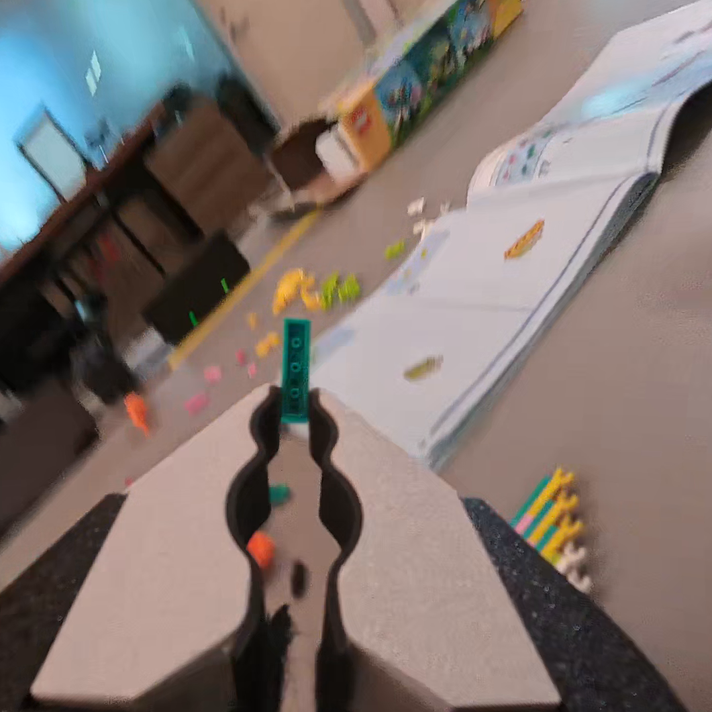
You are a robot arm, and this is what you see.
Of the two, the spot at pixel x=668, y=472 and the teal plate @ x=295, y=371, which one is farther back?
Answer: the spot at pixel x=668, y=472
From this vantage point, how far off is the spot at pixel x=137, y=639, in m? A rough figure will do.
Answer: approximately 0.06 m
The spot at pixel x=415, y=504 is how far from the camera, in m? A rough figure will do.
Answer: approximately 0.09 m
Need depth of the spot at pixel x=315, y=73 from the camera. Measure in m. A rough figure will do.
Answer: approximately 4.36 m
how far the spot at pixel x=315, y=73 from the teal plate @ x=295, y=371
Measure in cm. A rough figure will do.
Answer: approximately 466 cm
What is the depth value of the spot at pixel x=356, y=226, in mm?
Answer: approximately 528 mm
